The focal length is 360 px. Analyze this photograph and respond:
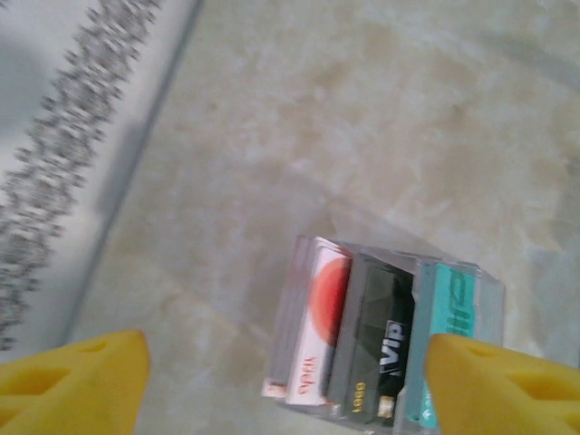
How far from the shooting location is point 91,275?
40.3cm

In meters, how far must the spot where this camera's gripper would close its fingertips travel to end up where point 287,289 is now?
0.117

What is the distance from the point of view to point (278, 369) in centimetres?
19.5

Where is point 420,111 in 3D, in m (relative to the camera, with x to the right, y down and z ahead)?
(0.116, -0.093, 0.304)

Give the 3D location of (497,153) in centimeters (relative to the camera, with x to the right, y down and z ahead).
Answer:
(16.1, -5.0, 26.6)

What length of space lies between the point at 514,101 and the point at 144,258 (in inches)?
14.34

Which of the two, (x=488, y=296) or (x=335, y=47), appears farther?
(x=335, y=47)

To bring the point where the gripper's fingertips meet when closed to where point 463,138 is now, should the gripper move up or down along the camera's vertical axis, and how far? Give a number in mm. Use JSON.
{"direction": "up", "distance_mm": 99}

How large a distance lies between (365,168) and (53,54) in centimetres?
33.8

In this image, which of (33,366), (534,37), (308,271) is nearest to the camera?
(33,366)

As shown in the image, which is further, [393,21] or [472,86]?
[393,21]

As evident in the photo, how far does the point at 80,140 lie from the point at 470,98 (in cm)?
39.7

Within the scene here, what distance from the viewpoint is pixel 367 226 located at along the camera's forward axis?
28.7cm

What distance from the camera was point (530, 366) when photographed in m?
0.072

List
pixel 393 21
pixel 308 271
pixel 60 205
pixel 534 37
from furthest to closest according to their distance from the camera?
pixel 60 205 → pixel 393 21 → pixel 534 37 → pixel 308 271

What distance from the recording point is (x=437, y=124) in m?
0.293

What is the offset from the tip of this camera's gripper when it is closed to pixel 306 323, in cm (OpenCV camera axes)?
(1.2, 2.3, 10.4)

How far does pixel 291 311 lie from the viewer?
204 mm

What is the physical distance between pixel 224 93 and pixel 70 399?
15.51 inches

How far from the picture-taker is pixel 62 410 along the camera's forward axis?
0.061 meters

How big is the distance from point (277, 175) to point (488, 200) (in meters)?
0.178

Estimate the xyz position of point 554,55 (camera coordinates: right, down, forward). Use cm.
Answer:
(21.0, -12.8, 27.5)

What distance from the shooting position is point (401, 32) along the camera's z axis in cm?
34.2

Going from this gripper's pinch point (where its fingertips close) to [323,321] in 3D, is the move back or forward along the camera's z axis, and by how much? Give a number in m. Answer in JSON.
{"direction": "forward", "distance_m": 0.110}

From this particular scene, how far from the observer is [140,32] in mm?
450

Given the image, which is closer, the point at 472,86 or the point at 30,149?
the point at 472,86

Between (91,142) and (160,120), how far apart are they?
84mm
